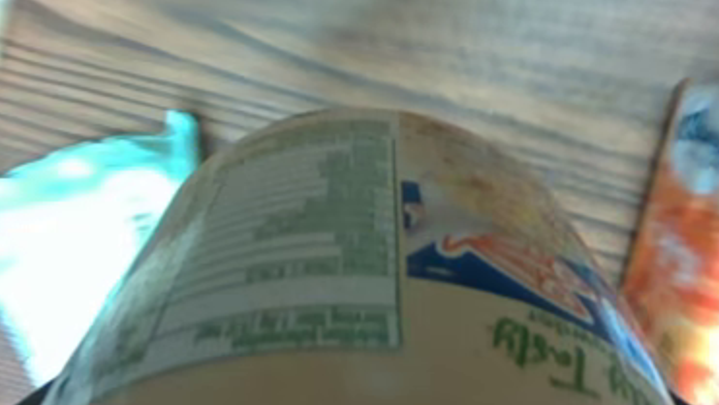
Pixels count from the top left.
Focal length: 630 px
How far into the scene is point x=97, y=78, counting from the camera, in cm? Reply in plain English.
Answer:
Point x=97, y=78 is at a depth of 19.6 cm.
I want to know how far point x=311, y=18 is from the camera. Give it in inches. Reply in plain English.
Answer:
Point x=311, y=18 lies at roughly 7.2 in from the camera.
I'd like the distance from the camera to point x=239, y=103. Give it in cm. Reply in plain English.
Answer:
Measured from the camera, point x=239, y=103 is 19.5 cm away.
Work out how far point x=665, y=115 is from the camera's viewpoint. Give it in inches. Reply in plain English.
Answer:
Relative to the camera, point x=665, y=115 sits at a depth of 7.3 in.
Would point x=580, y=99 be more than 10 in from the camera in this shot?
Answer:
no
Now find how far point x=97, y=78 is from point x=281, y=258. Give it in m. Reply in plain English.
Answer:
Straight-line distance, point x=281, y=258 to point x=97, y=78: 0.155 m.
